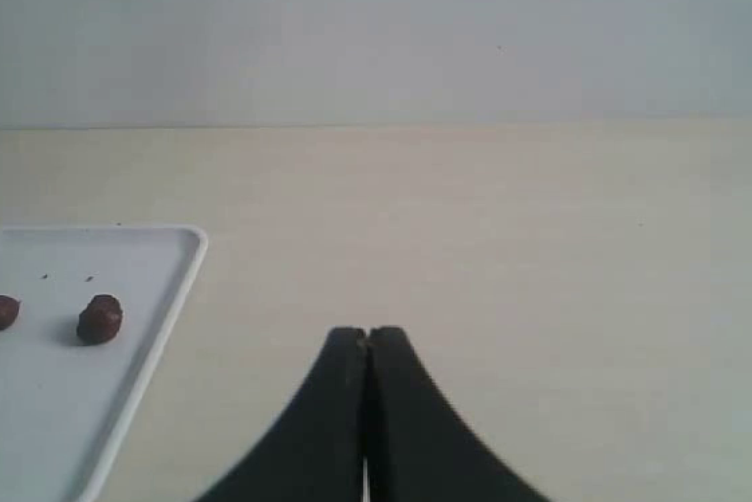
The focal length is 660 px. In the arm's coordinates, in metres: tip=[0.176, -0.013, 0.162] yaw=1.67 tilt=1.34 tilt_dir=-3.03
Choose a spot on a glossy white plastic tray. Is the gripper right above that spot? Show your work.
Glossy white plastic tray: at (40, 404)
Spot straight below the gripper: below the picture
Offset right in the picture ≈ -0.189 m
Offset up in the picture ≈ 0.163 m
Picture right, in the arm's axes = (cos(yaw), sin(yaw)) = (cos(1.67), sin(1.67)) = (-0.099, 0.995)
Picture up, in the arm's axes = (-sin(yaw), cos(yaw)) = (-0.995, -0.099)
Move = offset right × picture right + offset up × picture up = -0.189 × (-0.099, 0.995) + 0.163 × (-0.995, -0.099) = (-0.143, -0.204) m
New position = tip + move = (0.176, -0.013) + (-0.143, -0.204) = (0.033, -0.217) m
Distance to move = √((-0.143)² + (-0.204)²) = 0.249 m
Lined up (within 0.02 m)? 0.249 ≥ 0.02, so no
